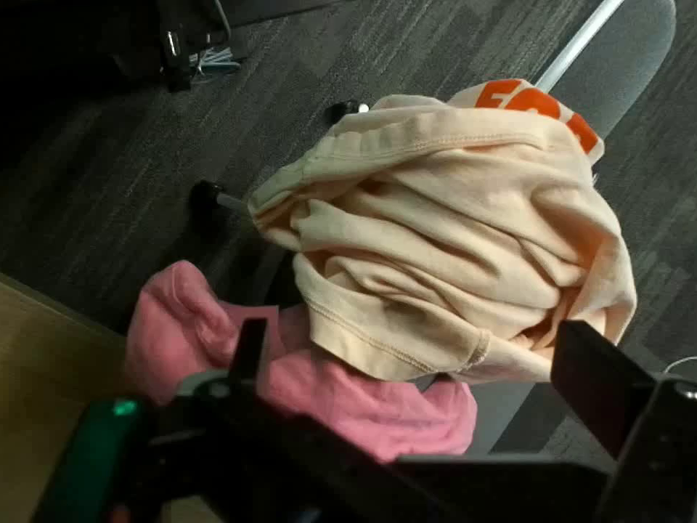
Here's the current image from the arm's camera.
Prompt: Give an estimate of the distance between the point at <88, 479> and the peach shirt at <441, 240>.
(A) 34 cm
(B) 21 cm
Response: (B)

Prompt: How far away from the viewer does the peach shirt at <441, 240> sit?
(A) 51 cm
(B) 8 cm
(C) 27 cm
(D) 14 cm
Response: (C)

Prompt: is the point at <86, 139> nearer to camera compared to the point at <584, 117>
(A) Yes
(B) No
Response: (B)

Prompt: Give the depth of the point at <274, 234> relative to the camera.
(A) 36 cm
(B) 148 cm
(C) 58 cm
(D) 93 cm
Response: (A)

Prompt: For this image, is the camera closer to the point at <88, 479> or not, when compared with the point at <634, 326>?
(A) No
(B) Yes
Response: (B)

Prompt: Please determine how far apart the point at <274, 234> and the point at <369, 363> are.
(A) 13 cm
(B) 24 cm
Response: (A)

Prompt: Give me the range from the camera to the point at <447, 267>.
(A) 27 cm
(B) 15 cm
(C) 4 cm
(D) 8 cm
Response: (A)

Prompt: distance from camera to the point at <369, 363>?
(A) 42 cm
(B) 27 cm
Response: (B)

